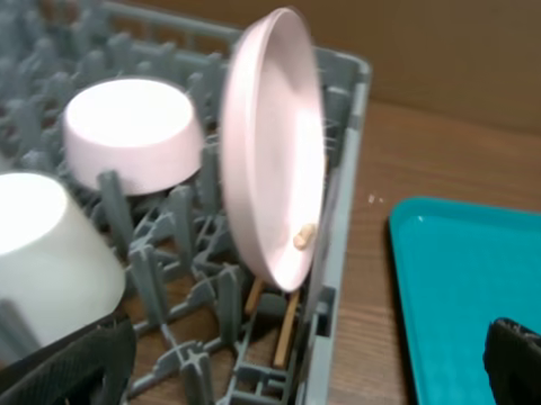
How far apart sideways are the gripper tips and the white cup at (x=32, y=254), and in what direction (inches)? A rough figure will do.
left 5 in
How far should the end effector advance along its axis to be level with the white plate at (x=272, y=113) (inches)? A rough figure will do.
8 in
Compute the distance along the gripper's forward axis from the finger tips to the white cup at (x=32, y=254). (Unit: inches) A rough figure will do.
3 in
Before grasping the white plate at (x=272, y=113), should you move the gripper right?
no
